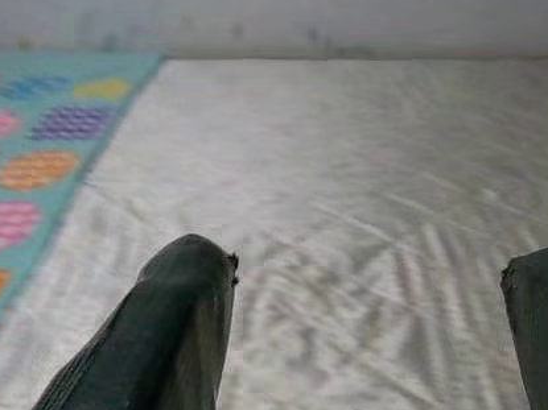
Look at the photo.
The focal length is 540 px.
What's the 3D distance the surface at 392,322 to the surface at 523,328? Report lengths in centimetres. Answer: roughly 52.3 centimeters
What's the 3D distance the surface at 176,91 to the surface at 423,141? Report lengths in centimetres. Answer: roughly 55.2 centimeters
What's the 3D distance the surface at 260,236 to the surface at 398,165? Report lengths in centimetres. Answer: roughly 29.6 centimeters
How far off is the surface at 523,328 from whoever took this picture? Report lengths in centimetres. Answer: roughly 9.2 centimeters
